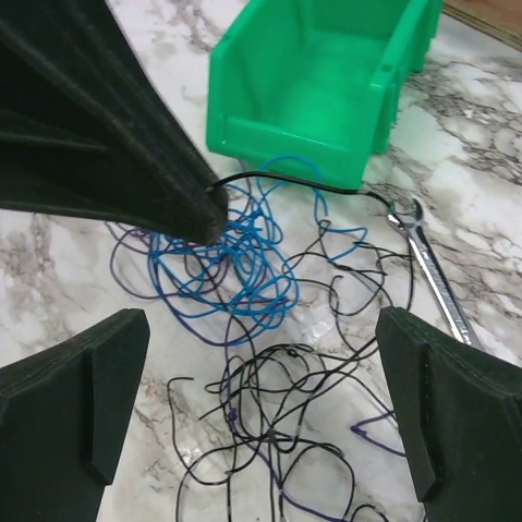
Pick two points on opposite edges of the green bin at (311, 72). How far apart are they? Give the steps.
Actual size ≈ 12.5 cm
Opposite edges: (217, 45), (398, 95)
Size in pixels = √((398 - 217)² + (95 - 45)²) = 188 px
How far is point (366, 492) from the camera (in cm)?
23.2
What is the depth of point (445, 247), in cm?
28.3
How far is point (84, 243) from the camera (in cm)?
33.5
